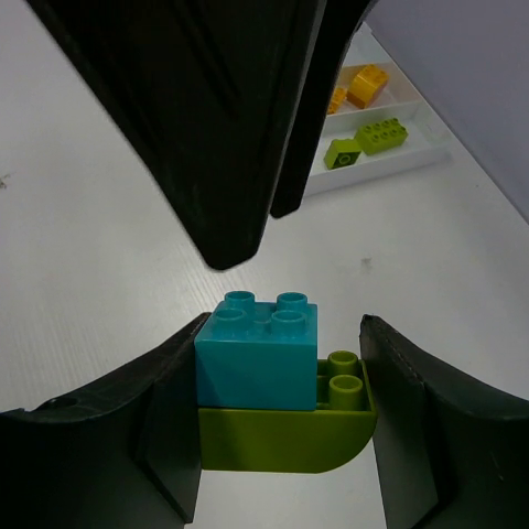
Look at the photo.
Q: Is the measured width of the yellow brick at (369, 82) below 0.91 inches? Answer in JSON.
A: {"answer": false}
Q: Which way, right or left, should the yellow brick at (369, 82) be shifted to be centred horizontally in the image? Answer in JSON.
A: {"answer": "left"}
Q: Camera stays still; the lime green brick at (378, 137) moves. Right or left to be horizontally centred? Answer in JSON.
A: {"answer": "left"}
